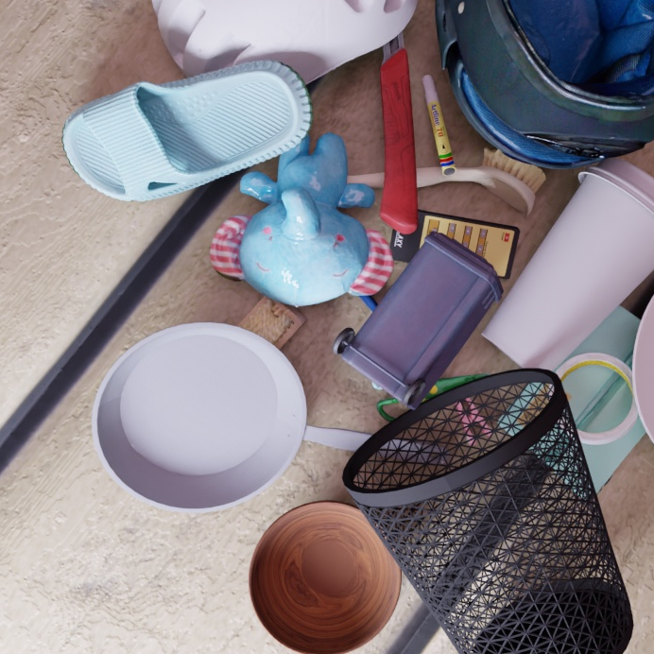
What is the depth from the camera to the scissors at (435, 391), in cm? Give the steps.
Opposite edges: (384, 420), (484, 373)
Actual size across the line of sight ≈ 11.5 cm
Size in pixels = √((484 - 384)² + (420 - 373)²) = 110 px
Focal length ≈ 870 px
Distance = focal length × actual size / size in pixels = 870 × 11.5 / 110 = 91.0 cm
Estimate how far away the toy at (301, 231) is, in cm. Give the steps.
Opposite edges: (209, 249), (390, 249)
Actual size across the line of sight ≈ 18.0 cm
Size in pixels = 390 - 209 = 181 px
Distance = focal length × actual size / size in pixels = 870 × 18.0 / 181 = 86.5 cm
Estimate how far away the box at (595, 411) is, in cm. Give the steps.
Opposite edges: (597, 326), (605, 485)
Actual size across the line of sight ≈ 16.9 cm
Size in pixels = √((605 - 597)² + (485 - 326)²) = 159 px
Distance = focal length × actual size / size in pixels = 870 × 16.9 / 159 = 92.5 cm
